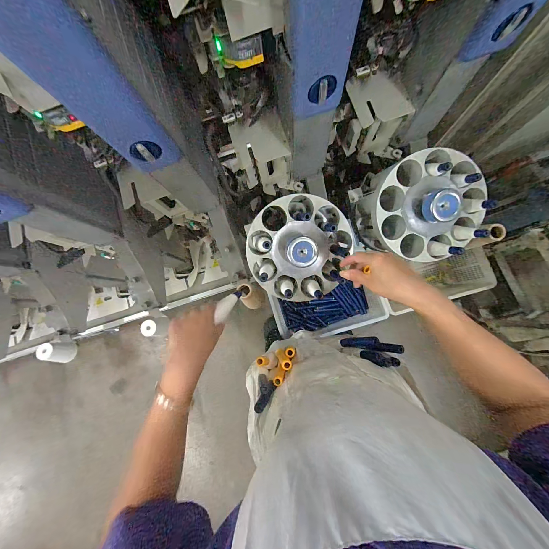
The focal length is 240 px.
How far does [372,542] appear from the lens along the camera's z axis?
0.171m

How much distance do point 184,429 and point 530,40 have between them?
3.516 feet

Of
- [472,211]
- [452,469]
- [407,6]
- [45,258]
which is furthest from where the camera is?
[45,258]

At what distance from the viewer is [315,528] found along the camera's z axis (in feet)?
0.617

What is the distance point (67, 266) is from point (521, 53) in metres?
1.409

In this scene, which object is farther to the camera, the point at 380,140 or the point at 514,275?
the point at 514,275

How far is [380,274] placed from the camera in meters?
0.342

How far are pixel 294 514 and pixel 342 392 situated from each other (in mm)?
168

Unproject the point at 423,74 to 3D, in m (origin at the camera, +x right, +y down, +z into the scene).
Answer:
(0.318, -0.429, 0.505)

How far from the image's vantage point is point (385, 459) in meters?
0.223

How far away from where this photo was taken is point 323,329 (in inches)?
50.60

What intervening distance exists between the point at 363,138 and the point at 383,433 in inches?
28.77

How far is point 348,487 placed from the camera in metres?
0.208

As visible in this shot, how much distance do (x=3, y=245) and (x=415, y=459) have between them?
3.406 feet

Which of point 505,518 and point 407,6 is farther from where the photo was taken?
point 407,6

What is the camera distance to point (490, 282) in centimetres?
104.2

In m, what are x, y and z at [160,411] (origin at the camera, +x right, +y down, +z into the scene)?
(-0.157, 0.188, 0.324)

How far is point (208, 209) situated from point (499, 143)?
43.53 inches

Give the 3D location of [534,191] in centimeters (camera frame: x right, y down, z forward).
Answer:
(151.2, -48.5, 137.5)

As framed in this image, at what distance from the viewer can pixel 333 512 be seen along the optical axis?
0.636 ft

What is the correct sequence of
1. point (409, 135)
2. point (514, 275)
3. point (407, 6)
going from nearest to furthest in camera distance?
point (407, 6) < point (409, 135) < point (514, 275)

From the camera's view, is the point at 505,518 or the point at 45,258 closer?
the point at 505,518

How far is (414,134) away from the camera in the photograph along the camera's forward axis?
0.653 metres
